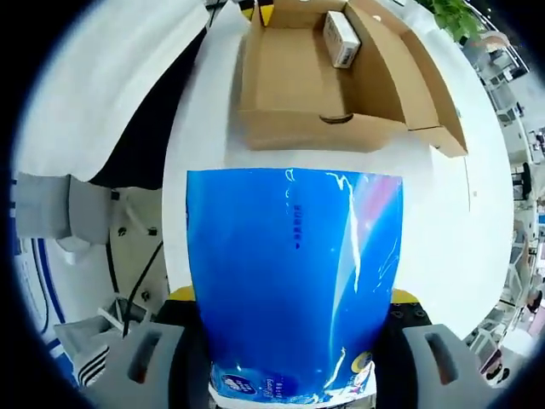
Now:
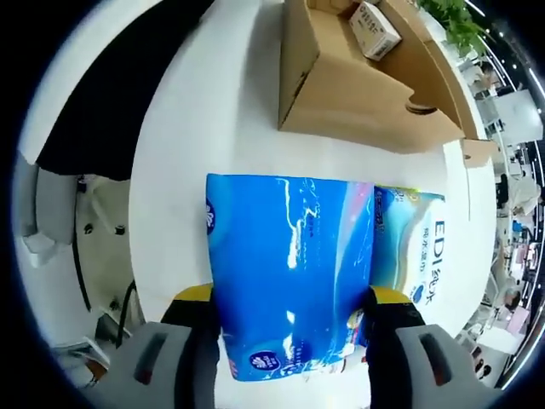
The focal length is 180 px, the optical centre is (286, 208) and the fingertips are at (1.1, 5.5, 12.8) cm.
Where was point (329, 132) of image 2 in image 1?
[297, 146]
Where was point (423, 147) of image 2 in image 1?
[376, 145]
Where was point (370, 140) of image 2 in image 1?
[331, 146]
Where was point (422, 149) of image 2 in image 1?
[377, 147]
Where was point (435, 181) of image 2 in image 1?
[413, 173]
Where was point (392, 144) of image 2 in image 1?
[349, 146]
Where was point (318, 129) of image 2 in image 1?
[285, 145]
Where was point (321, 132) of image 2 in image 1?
[290, 147]
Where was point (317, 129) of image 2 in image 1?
[285, 146]
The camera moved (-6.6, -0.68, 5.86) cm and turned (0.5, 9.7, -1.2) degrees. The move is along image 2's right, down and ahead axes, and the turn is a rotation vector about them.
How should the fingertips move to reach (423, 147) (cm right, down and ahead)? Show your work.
Same point in image 1: (376, 145)
Lens distortion: too large to triangulate
Estimated depth ≈ 14.1 cm
Right of the camera ≈ 14.5 cm
Down from the camera ≈ -6.4 cm
Offset = (right, down, depth) − fingertips = (14.5, -6.4, 14.1) − (1.1, 5.5, 12.8) = (13.4, -11.9, 1.3) cm
Would the fingertips close on that exact spot? no
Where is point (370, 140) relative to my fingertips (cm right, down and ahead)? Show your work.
Same point in image 1: (331, 146)
Lens distortion: too large to triangulate
Estimated depth ≈ 14.7 cm
Right of the camera ≈ 7.9 cm
Down from the camera ≈ -6.4 cm
Offset = (right, down, depth) − fingertips = (7.9, -6.4, 14.7) − (1.1, 5.5, 12.8) = (6.8, -11.9, 1.9) cm
Would the fingertips close on that exact spot? no
